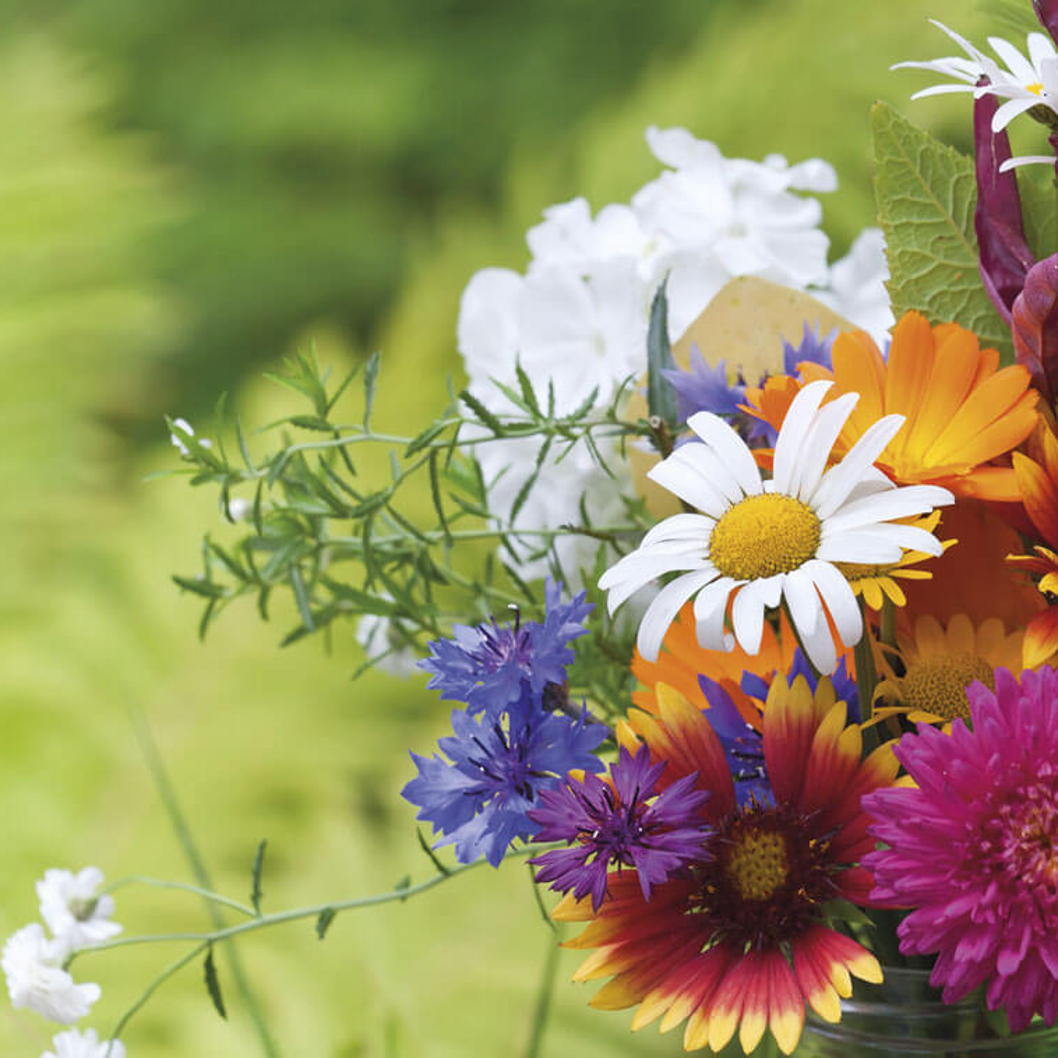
Input: How far off is the pink aster flower near column 1044, row 849 from whoever took this picture?
(A) 24.5 cm
(B) 117.0 cm
(C) 69.5 cm
(D) 41.3 cm
Output: A
Input: what depth is the white flower cluster on stem near column 613, row 310 at
(A) 33.5 cm
(B) 72.4 cm
(C) 156.3 cm
Output: A
